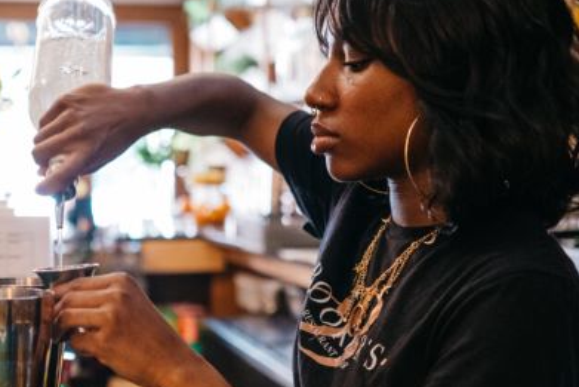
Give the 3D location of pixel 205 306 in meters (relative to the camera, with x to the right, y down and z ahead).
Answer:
(-0.44, 0.58, 5.42)

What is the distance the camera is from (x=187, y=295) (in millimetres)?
5416

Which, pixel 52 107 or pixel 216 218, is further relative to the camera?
pixel 216 218

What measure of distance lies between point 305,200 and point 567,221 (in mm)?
1633

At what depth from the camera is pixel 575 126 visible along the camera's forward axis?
1205 millimetres

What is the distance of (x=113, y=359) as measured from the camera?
39.3 inches

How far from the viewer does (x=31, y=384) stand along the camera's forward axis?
0.96 metres

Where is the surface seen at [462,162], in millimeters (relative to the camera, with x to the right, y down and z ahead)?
(180, -32, 1132)

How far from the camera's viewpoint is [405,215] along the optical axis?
1.30 metres

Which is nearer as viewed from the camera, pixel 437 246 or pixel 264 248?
pixel 437 246

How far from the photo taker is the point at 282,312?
4670 millimetres

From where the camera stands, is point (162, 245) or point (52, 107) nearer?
point (52, 107)

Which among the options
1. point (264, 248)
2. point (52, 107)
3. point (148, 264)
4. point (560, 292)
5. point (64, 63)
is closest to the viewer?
point (560, 292)

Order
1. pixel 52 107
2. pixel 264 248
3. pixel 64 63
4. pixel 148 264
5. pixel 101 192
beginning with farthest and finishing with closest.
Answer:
1. pixel 101 192
2. pixel 148 264
3. pixel 264 248
4. pixel 64 63
5. pixel 52 107

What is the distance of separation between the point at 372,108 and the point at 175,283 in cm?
429

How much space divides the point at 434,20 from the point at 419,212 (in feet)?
0.82

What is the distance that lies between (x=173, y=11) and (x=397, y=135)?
6464 mm

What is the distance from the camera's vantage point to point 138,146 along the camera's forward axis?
19.9 ft

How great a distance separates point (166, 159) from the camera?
628cm

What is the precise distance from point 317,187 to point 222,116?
0.77ft

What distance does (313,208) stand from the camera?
1600mm

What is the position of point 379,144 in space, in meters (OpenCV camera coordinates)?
(0.10, -0.05, 1.21)

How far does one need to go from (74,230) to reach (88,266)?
4285 mm
